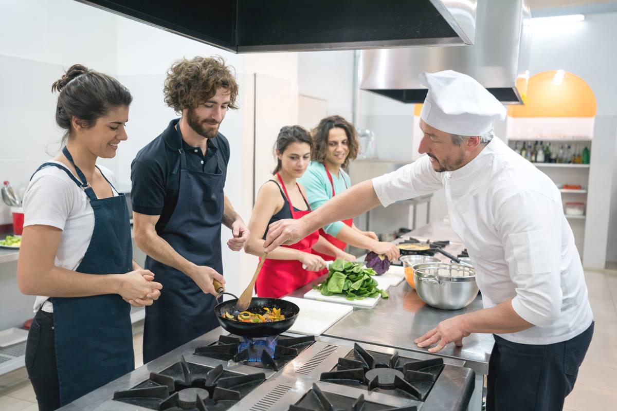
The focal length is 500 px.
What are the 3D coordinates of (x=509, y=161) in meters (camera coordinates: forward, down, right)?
(1.50, -0.13, 0.60)

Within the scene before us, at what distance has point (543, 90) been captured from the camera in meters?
7.39

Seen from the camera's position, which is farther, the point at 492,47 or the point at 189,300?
the point at 492,47

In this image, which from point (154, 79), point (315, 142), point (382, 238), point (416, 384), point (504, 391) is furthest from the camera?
point (382, 238)

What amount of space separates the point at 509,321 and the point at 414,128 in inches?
251

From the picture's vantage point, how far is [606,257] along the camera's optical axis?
7.27m

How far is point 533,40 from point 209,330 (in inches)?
277

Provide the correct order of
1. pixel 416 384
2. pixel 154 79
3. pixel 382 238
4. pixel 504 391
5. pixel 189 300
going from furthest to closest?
1. pixel 382 238
2. pixel 154 79
3. pixel 189 300
4. pixel 504 391
5. pixel 416 384

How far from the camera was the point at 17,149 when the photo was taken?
3521 millimetres

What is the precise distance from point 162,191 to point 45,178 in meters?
0.50

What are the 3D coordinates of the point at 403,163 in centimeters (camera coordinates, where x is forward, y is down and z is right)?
(638, -53, 121)

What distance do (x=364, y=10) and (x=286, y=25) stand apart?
272mm

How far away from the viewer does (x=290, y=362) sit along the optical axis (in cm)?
144

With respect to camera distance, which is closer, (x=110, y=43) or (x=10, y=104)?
(x=10, y=104)

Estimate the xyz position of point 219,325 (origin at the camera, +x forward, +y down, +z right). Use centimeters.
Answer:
(213, 51, -38)

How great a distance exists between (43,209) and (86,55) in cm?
308

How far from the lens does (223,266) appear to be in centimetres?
409

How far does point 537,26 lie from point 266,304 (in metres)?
7.12

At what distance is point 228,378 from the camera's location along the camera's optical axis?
126 cm

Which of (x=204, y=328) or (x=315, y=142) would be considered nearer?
(x=204, y=328)

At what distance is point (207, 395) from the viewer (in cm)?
120

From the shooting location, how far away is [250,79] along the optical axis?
388 centimetres

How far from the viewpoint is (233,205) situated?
3949 mm
